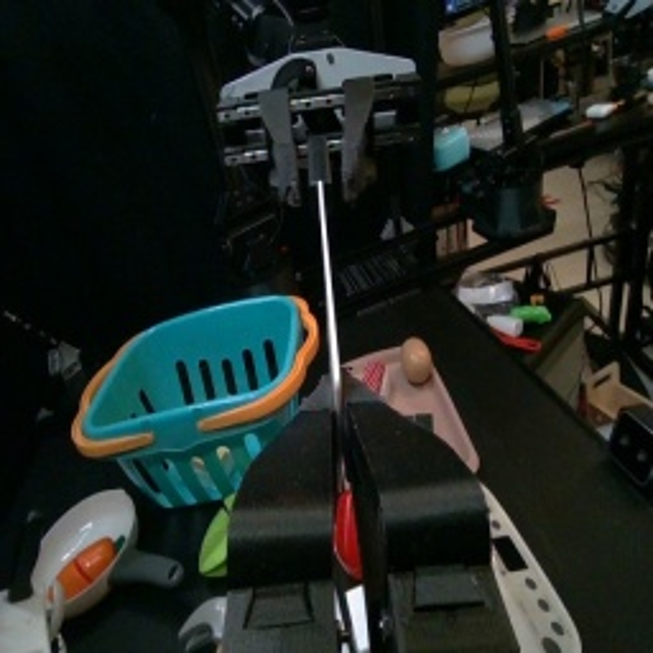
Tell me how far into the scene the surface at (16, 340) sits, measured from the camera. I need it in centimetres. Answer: ~70.8 centimetres
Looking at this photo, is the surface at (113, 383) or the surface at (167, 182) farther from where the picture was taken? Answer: the surface at (167, 182)
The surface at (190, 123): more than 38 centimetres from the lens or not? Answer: yep
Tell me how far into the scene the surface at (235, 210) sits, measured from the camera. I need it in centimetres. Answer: ~63.0 centimetres
